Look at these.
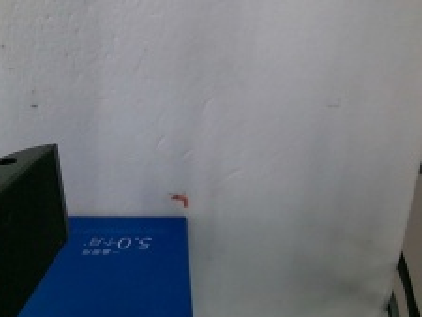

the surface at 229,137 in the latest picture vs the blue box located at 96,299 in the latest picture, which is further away The surface at 229,137 in the latest picture
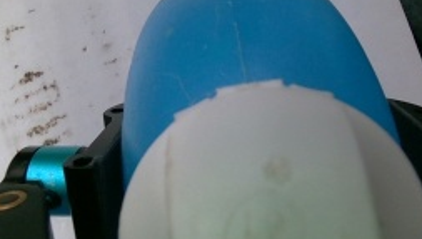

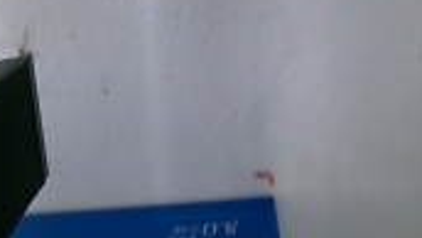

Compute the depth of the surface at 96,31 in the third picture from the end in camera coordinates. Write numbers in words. Eight inches
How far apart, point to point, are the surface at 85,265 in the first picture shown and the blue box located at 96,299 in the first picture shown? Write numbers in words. One inch
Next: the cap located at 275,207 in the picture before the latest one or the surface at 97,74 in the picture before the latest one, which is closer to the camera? The cap located at 275,207 in the picture before the latest one
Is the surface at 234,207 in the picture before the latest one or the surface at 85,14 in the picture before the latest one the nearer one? The surface at 234,207 in the picture before the latest one
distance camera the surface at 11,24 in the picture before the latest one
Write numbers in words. Ten inches
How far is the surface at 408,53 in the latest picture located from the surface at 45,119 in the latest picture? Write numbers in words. Seven inches
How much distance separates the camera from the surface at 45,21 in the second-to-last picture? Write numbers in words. Ten inches
